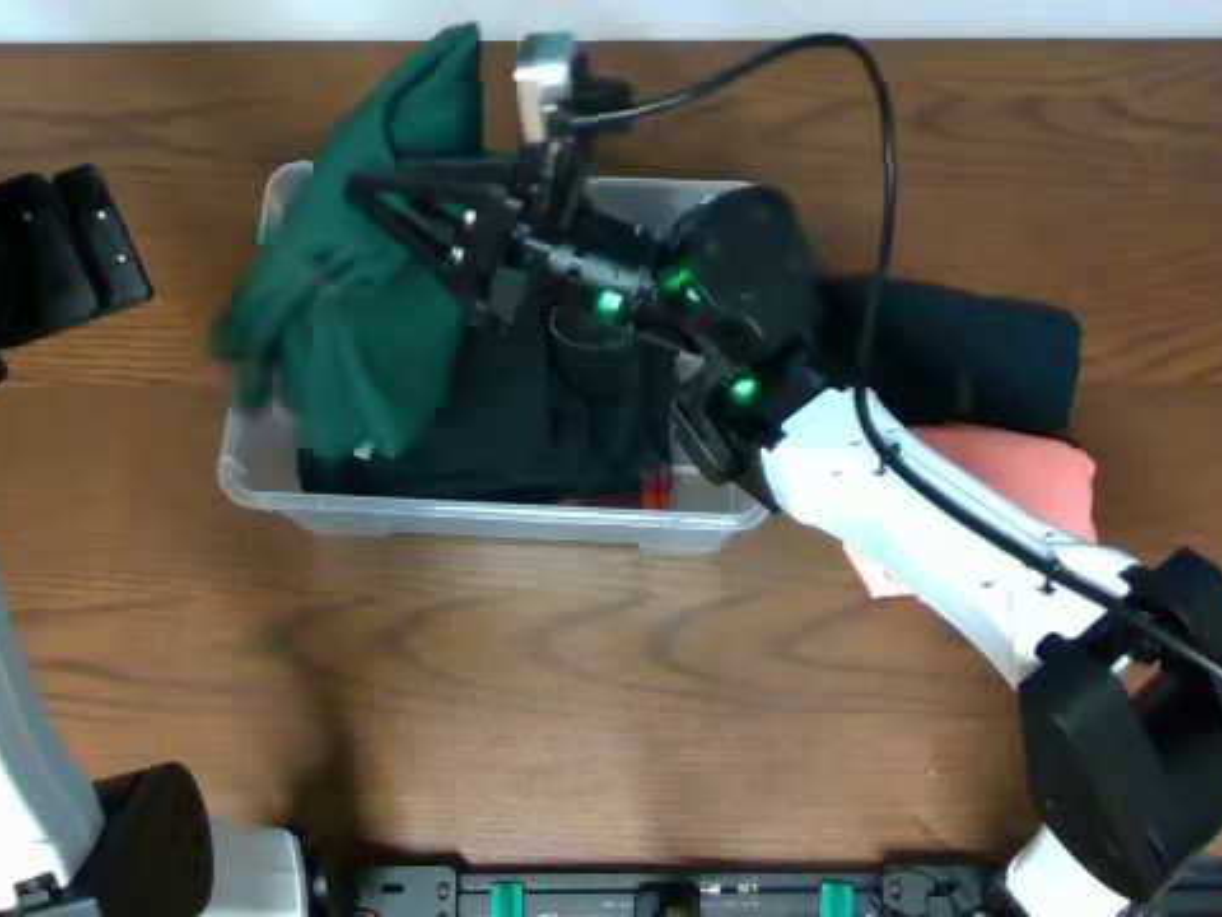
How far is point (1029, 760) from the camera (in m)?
0.48
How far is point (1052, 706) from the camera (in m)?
0.43
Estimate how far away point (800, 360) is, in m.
0.59
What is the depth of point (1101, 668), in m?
0.43
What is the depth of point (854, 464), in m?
0.54
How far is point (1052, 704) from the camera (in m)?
0.43
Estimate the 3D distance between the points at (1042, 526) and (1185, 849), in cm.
13.7
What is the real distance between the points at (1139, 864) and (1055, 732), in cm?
6.7
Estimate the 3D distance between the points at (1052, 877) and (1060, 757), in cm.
20.4
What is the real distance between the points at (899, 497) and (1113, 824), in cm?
15.7
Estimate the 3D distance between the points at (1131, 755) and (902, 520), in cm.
13.1
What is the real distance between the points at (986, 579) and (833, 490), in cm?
8.8
